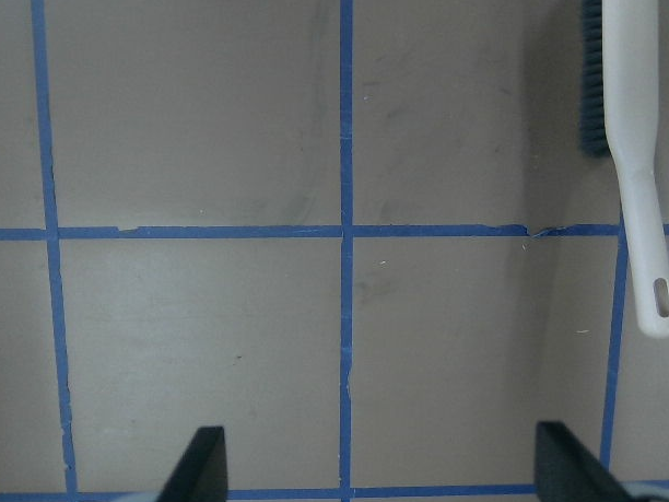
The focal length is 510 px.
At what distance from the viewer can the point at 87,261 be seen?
429 mm

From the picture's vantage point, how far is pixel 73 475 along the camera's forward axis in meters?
0.458

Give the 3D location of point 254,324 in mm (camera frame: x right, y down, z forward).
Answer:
(-69, 63, 439)

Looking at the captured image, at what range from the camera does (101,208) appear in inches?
16.64

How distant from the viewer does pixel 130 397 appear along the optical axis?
44.7cm

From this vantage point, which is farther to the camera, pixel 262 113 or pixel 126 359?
pixel 126 359

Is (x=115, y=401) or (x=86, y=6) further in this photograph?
(x=115, y=401)

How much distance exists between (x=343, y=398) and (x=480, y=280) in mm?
159

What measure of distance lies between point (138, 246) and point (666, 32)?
1.549ft

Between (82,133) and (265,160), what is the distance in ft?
0.488

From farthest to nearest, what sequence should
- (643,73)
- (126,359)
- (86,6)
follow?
(126,359) → (86,6) → (643,73)

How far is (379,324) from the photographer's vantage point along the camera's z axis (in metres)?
0.440

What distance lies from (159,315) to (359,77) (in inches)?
10.30

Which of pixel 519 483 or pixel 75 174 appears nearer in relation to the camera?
pixel 75 174

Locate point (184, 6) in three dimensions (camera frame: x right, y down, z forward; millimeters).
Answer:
(-119, -194, 400)

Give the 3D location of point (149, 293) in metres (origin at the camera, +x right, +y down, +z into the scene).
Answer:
(-0.158, 0.036, 0.434)

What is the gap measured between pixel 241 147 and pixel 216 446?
316 mm

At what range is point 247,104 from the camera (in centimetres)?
41.2

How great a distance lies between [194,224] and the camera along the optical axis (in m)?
0.426

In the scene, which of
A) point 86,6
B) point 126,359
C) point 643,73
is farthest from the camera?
point 126,359

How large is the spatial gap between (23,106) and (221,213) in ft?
0.584

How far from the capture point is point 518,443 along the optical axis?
0.457 meters

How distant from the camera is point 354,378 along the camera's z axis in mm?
447
